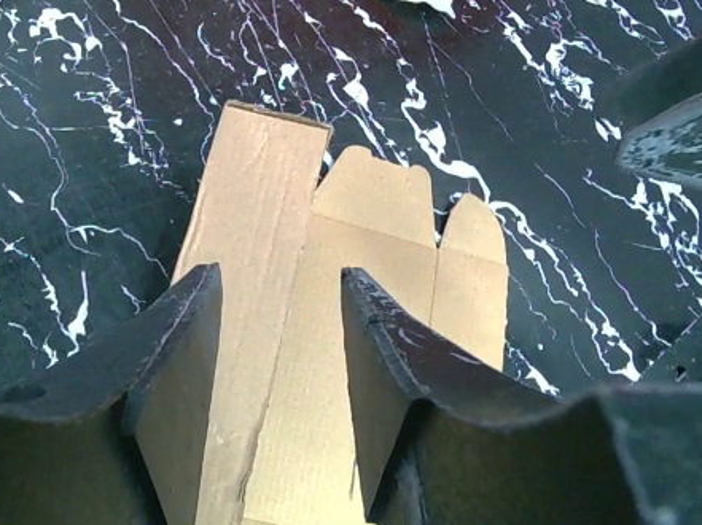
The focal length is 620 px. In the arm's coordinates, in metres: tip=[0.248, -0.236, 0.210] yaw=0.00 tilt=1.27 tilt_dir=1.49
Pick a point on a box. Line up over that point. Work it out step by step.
Box: at (279, 486)
Where the gripper would land: (191, 374)
Gap right in the picture ≈ 0.048 m
Gap up in the picture ≈ -0.054 m
Picture right, in the arm's axes = (cos(yaw), sin(yaw)) = (cos(0.00), sin(0.00)) = (1.000, 0.000)
Picture up, in the arm's axes = (-sin(yaw), cos(yaw)) = (0.000, 1.000)
Move = gap right × picture right + gap up × picture up = 0.048 × (1.000, 0.000) + (-0.054) × (0.000, 1.000) = (0.048, -0.054) m
New position = tip + move = (0.248, -0.236) + (0.048, -0.054) = (0.296, -0.290) m
Distance to move = √(0.048² + (-0.054)²) = 0.072 m
Already lined up (within 0.02 m)? 0.072 ≥ 0.02, so no
